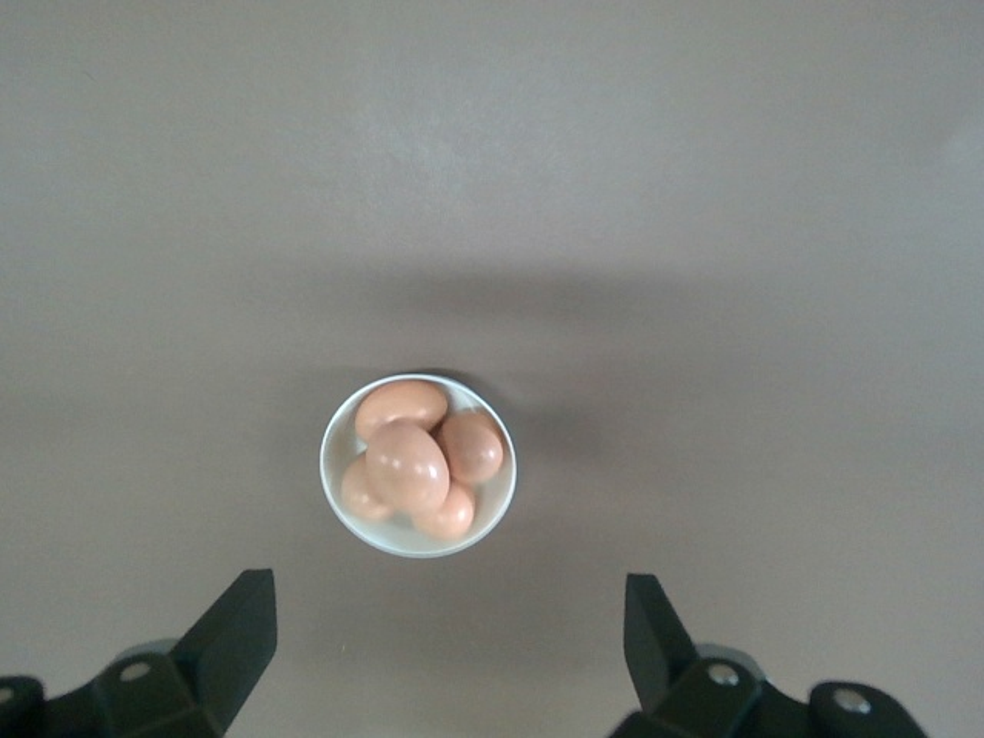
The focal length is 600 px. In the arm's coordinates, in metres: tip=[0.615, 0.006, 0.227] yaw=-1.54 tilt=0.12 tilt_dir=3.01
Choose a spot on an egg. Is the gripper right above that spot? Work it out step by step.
Egg: at (415, 400)
Where the gripper would land: (482, 380)
Offset right in the picture ≈ -0.039 m
Offset up in the picture ≈ -0.004 m
Picture right, in the arm's axes = (cos(yaw), sin(yaw)) = (cos(-1.54), sin(-1.54)) = (0.031, -1.000)
Picture up, in the arm's axes = (-sin(yaw), cos(yaw)) = (1.000, 0.031)
Move = offset right · picture right + offset up · picture up = -0.039 · (0.031, -1.000) + (-0.004) · (1.000, 0.031) = (-0.005, 0.039) m
New position = tip + move = (0.615, 0.006) + (-0.005, 0.039) = (0.610, 0.045) m
Length of the move = √((-0.005)² + 0.039²) = 0.039 m
Lined up (within 0.02 m)? 0.039 ≥ 0.02, so no
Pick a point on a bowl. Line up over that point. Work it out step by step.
Bowl: at (394, 537)
Where the gripper would land: (482, 380)
Offset right in the picture ≈ -0.056 m
Offset up in the picture ≈ -0.093 m
Picture right, in the arm's axes = (cos(yaw), sin(yaw)) = (cos(-1.54), sin(-1.54)) = (0.031, -1.000)
Picture up, in the arm's axes = (-sin(yaw), cos(yaw)) = (1.000, 0.031)
Move = offset right · picture right + offset up · picture up = -0.056 · (0.031, -1.000) + (-0.093) · (1.000, 0.031) = (-0.095, 0.053) m
New position = tip + move = (0.615, 0.006) + (-0.095, 0.053) = (0.520, 0.059) m
Length of the move = √((-0.095)² + 0.053²) = 0.109 m
Lined up before moving (within 0.02 m)? 0.109 ≥ 0.02, so no
